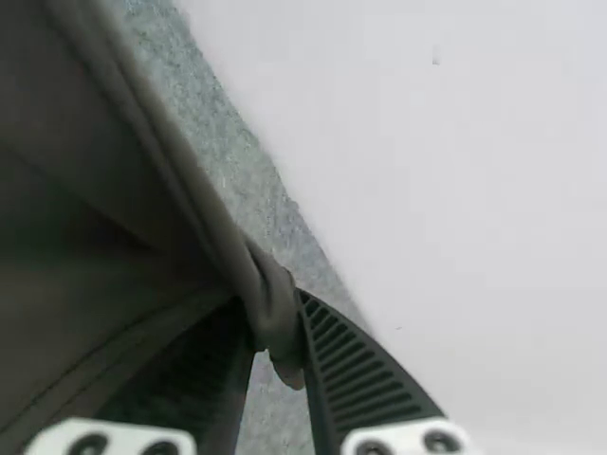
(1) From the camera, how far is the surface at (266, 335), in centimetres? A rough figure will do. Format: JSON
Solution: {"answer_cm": 12}
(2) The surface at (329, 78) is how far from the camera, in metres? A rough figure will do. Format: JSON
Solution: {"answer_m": 0.32}
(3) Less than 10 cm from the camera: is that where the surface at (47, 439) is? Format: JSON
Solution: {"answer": true}
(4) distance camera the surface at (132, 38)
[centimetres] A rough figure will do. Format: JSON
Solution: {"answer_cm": 23}
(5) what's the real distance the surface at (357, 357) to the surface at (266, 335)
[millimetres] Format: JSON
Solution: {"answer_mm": 30}
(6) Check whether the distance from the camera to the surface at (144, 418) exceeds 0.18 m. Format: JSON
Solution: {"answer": false}
